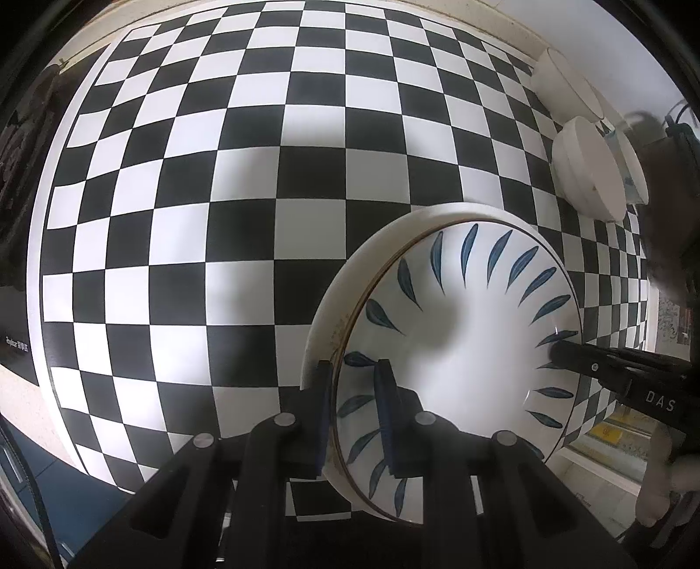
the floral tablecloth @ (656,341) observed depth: not in the image
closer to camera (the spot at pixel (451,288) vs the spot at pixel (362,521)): the spot at pixel (451,288)
